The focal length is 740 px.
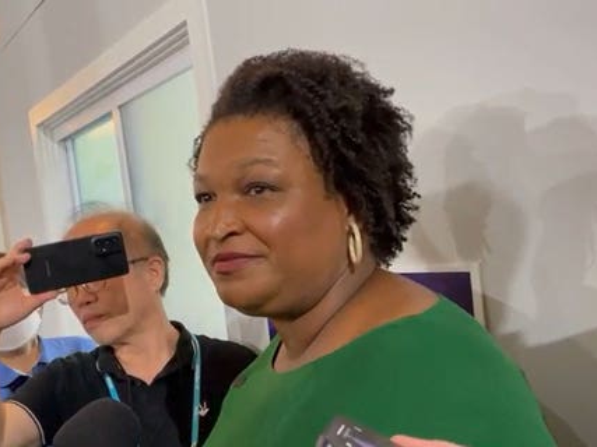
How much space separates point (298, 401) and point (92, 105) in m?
1.94

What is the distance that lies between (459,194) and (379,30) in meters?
0.30

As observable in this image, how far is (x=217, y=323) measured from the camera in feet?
6.60

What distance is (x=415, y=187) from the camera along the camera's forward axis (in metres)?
1.10

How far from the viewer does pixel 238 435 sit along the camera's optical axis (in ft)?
2.62

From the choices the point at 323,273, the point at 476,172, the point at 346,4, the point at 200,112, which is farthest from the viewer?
the point at 200,112

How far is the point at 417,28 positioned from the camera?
1090 millimetres

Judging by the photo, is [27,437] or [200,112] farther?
[200,112]

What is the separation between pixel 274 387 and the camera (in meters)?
0.78

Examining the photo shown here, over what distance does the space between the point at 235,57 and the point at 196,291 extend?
797 millimetres

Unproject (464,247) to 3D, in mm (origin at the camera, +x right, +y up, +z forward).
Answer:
(236, -35, 1053)

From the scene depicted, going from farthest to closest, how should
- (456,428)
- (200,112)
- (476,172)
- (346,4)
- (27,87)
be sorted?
(27,87)
(200,112)
(346,4)
(476,172)
(456,428)

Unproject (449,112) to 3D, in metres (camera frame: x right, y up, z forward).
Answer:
(0.21, 0.16, 1.05)

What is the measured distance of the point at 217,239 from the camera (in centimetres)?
75

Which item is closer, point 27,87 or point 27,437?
point 27,437

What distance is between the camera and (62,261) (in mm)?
1151

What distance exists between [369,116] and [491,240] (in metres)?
0.33

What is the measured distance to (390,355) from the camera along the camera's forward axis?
2.12 ft

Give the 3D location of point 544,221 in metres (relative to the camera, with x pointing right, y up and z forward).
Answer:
(0.31, 0.00, 0.94)

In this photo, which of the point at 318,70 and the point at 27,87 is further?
the point at 27,87

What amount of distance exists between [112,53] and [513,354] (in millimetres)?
1444

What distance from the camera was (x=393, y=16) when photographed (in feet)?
3.71

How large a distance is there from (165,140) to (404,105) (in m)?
1.16
